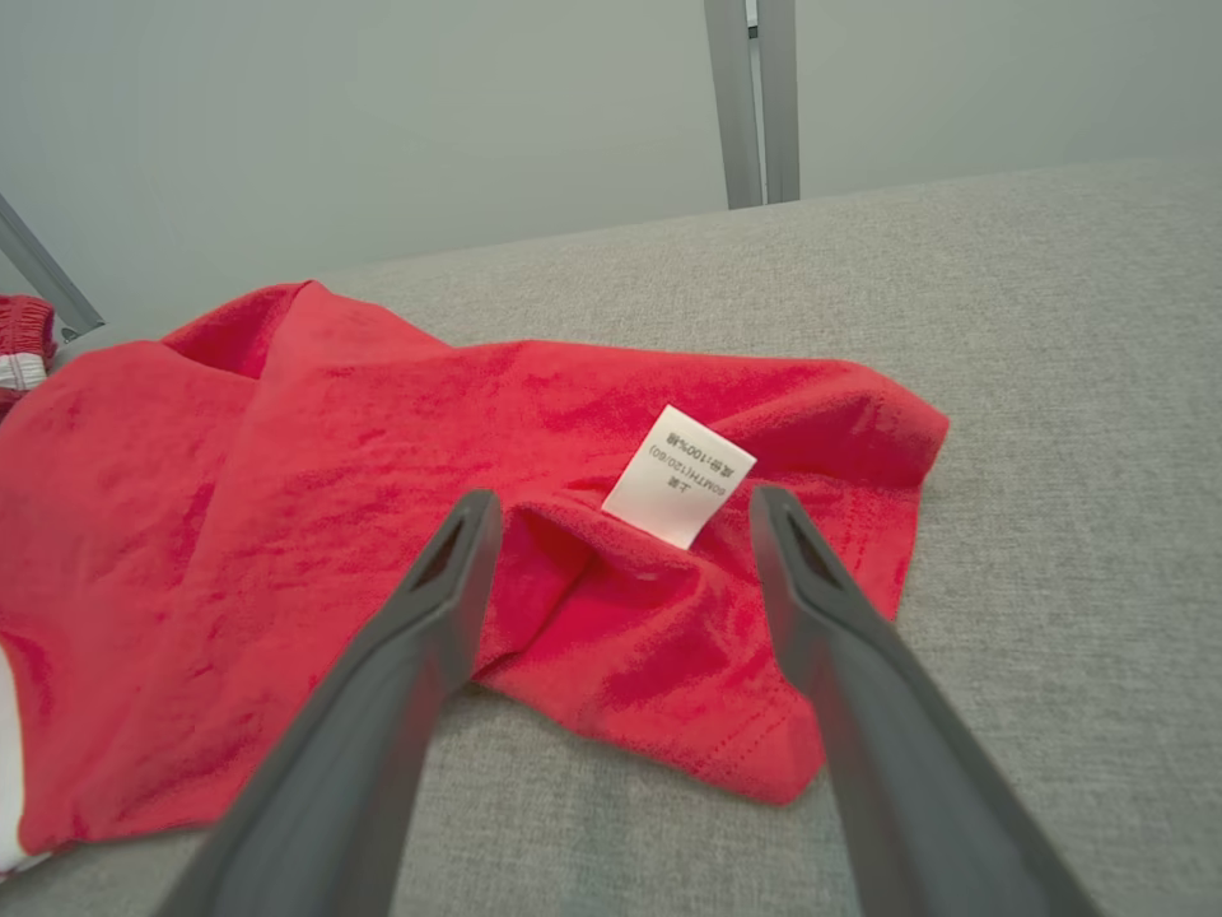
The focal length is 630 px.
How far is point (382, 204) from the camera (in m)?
0.730
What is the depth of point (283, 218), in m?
0.767
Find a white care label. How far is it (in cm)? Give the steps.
Location: (679, 475)
Edge pixels: (648, 531), (712, 430)
Size in pixels = sqrt((712 - 648)^2 + (531 - 430)^2) = 120 px
True size: about 3.0 cm
Depth = focal length * true size / size in pixels = 630 * 3.0 / 120 = 15.8 cm
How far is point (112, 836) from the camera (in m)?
0.164
